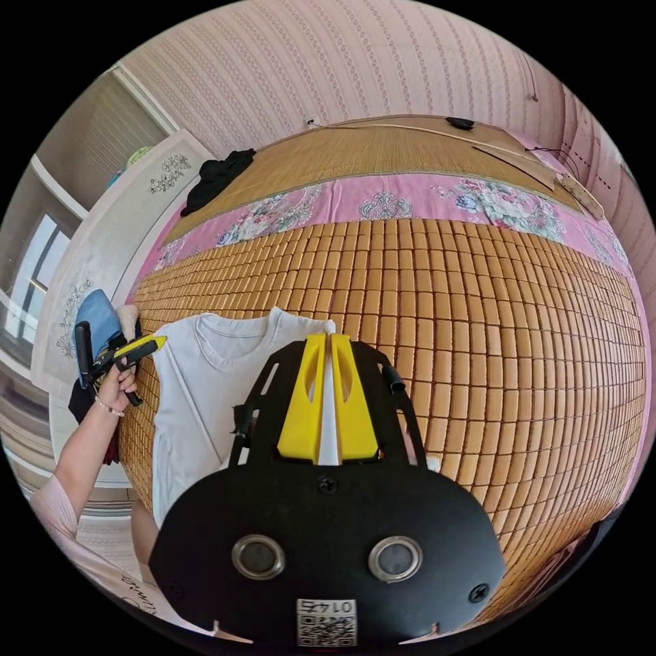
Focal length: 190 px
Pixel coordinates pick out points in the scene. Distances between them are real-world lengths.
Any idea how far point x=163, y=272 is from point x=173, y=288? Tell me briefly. It comes to 20.0 cm.
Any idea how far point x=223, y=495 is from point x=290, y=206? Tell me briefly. It comes to 47.3 cm.
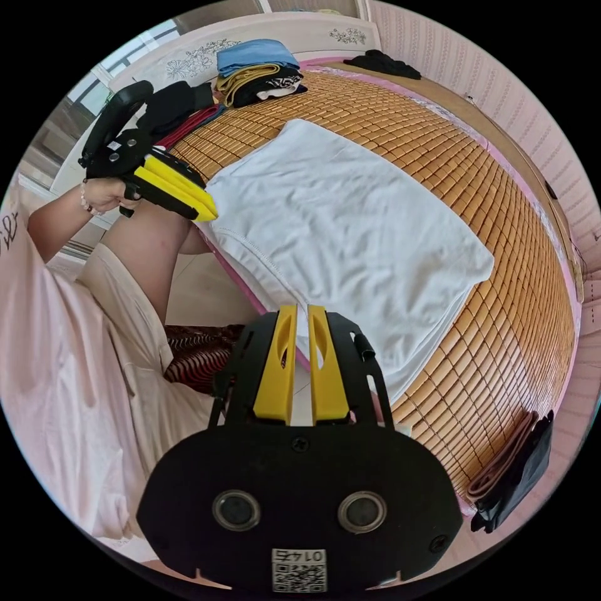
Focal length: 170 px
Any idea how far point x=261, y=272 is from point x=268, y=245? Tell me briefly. It comes to 3.4 cm.
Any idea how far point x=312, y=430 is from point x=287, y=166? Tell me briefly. It comes to 31.3 cm.
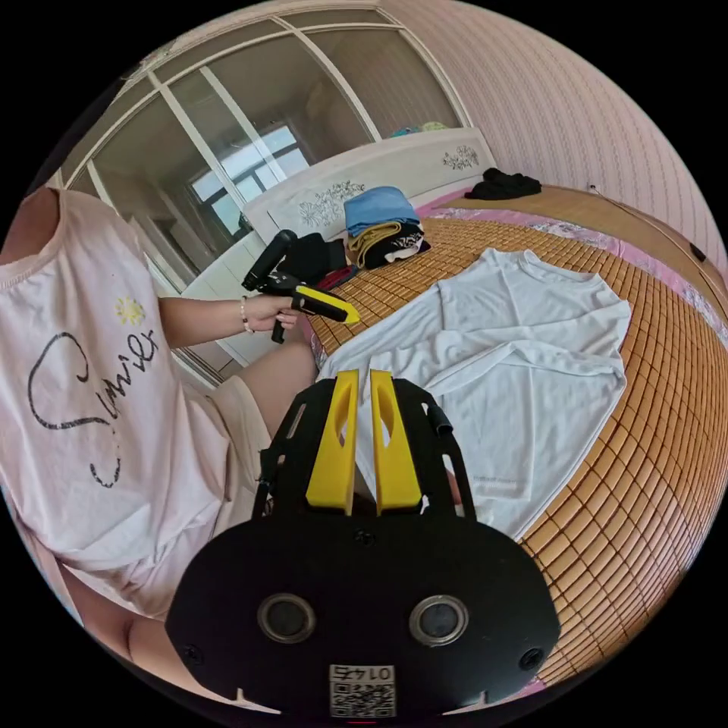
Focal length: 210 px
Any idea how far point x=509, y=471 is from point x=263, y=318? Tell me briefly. It comes to 39.9 cm.
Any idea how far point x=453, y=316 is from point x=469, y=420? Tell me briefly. It comes to 19.9 cm.
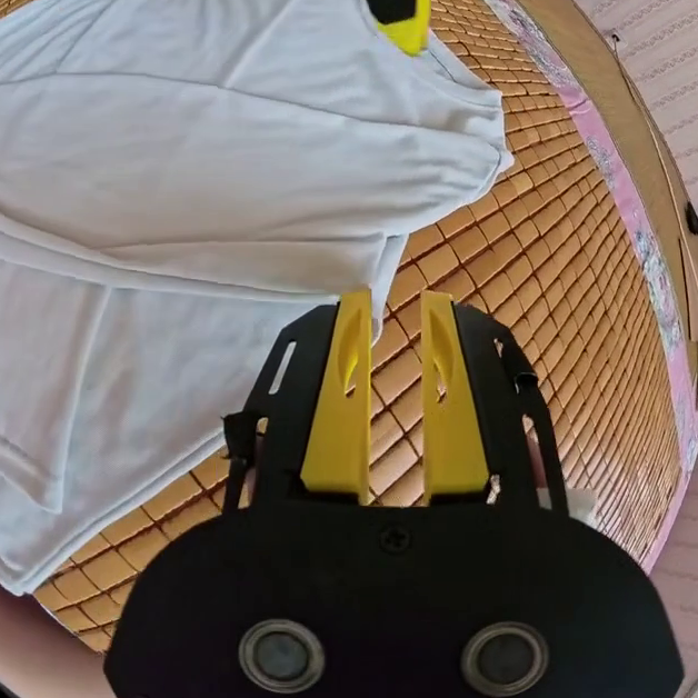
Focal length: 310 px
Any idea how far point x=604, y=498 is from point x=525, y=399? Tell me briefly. It comes to 37.5 cm.
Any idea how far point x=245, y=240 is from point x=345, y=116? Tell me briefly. It comes to 11.3 cm.
